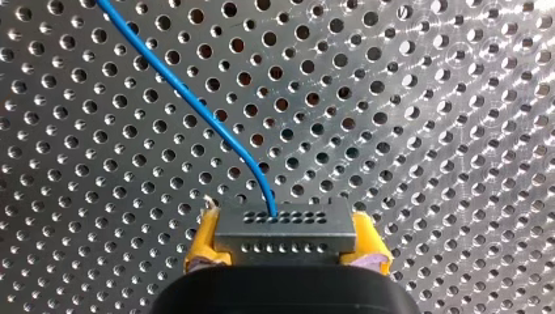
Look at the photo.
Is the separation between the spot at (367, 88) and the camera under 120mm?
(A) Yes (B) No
B
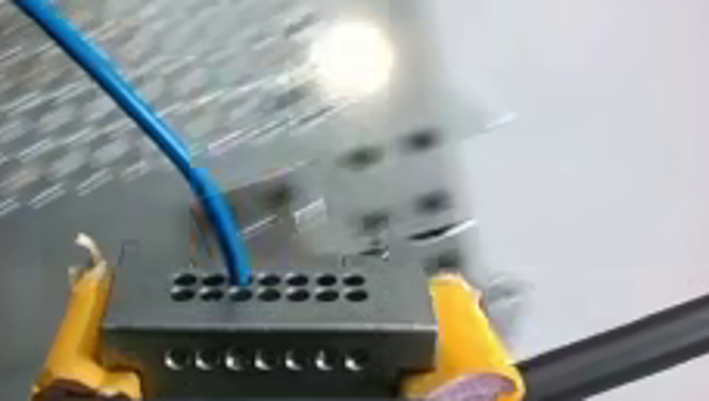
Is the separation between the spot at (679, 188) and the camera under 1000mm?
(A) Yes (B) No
A
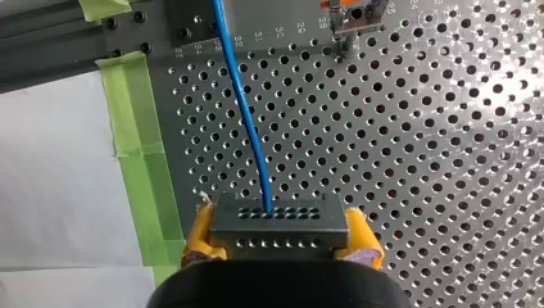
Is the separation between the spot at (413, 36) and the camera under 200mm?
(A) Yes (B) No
B
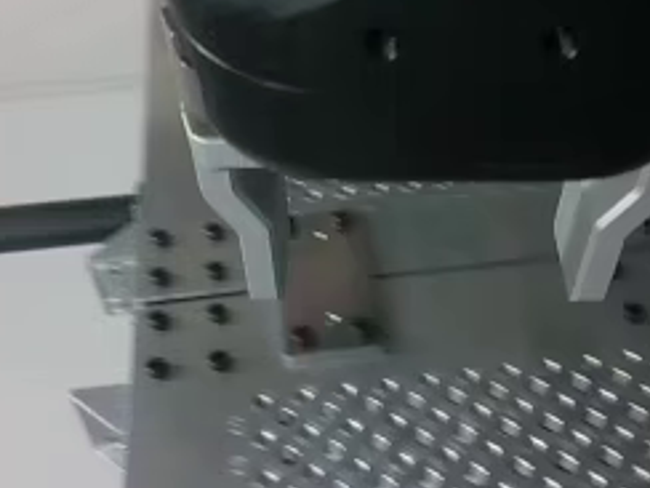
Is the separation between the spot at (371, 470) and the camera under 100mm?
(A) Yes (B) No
B
